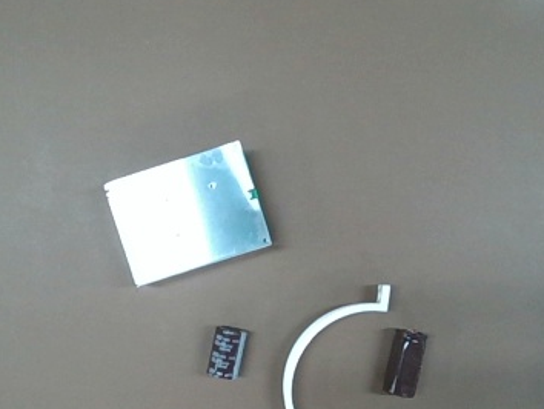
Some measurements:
Prompt: Give your best guess for how wide the metal plate at (x=186, y=214) is. Reply in plain English.
Response: The metal plate at (x=186, y=214) is approximately 129 millimetres in width.

Prompt: What's the depth to the metal plate at (x=186, y=214)? Reply in plain English.
Response: The metal plate at (x=186, y=214) is at a depth of 539 millimetres.

